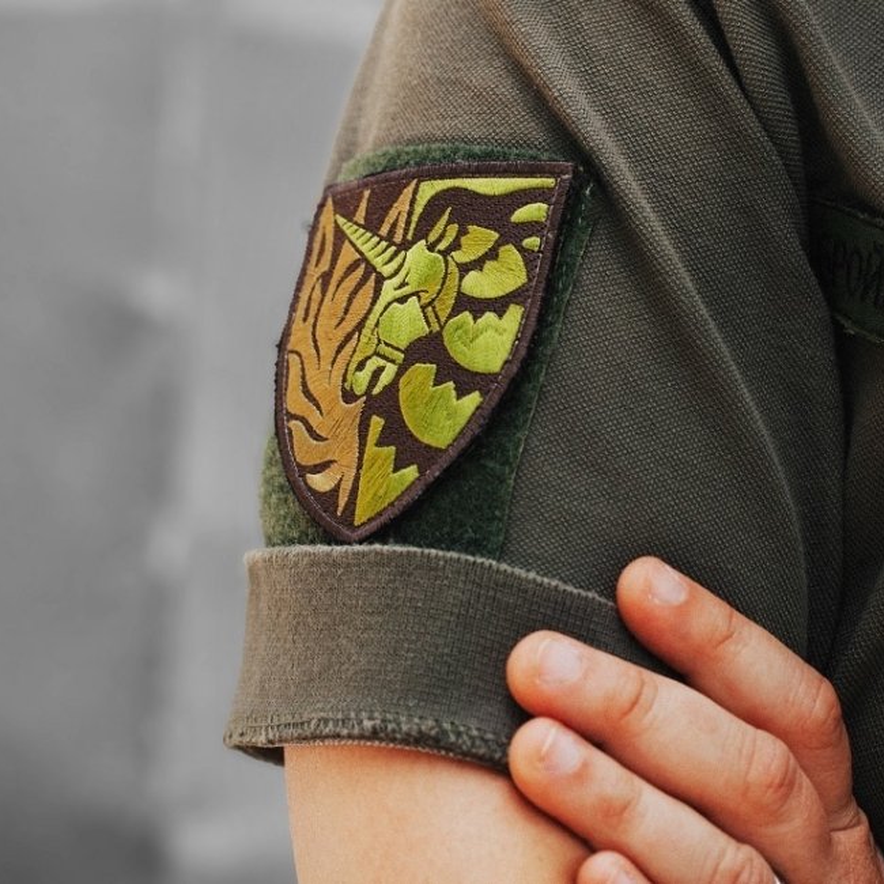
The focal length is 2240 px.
Estimate the camera's range to the rolled sleeve cuff located at [397, 648]. [centimeters] No need to be exact. Number only. Answer: 52
What's the camera's distance to the point at [454, 165], in centimeters? No need to be exact. Number only. Answer: 53
how far between the rolled sleeve cuff located at [397, 648] and the point at [573, 230]
[centimeters] No need to be exact. Number only. Answer: 11
how far away is the point at [573, 230] from the camera in this shot
[centimeters] No need to be exact. Number only. Answer: 52
From where this photo was taken, how far away is the point at [463, 478], in centimeters? No need to be exact. Number only. Answer: 52
